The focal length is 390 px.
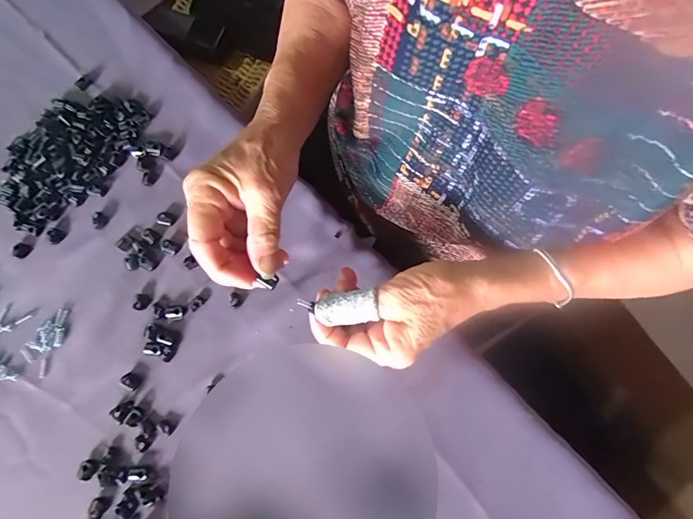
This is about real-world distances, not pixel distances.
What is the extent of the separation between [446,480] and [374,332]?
15.5cm

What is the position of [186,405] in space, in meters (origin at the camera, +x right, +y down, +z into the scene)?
(-0.138, 0.126, 0.333)

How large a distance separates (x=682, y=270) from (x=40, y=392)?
51.1cm

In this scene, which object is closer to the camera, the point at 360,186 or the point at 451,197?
the point at 451,197

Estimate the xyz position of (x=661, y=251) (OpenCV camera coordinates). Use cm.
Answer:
(21.7, -0.5, 26.6)

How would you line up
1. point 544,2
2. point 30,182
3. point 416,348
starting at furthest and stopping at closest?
point 30,182 > point 416,348 > point 544,2

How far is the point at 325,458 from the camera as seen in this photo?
0.328m

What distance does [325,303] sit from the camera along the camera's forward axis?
10.66 inches

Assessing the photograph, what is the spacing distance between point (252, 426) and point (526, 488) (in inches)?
9.00

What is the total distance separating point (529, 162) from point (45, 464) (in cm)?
43.1

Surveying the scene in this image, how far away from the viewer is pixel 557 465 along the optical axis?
0.308 metres

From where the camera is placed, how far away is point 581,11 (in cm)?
15.5

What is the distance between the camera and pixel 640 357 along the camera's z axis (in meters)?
0.571

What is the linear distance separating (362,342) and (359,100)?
17.5cm

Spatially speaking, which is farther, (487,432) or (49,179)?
(49,179)

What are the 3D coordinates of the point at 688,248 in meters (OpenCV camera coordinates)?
(0.230, -0.008, 0.260)

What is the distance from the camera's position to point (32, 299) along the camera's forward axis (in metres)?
0.355

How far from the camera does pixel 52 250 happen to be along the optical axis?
1.186 ft

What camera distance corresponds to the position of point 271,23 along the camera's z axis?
72.7 centimetres

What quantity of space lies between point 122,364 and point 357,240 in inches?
9.22

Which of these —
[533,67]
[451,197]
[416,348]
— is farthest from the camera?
[451,197]

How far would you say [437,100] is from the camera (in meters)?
0.244

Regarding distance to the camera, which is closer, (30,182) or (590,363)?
(30,182)
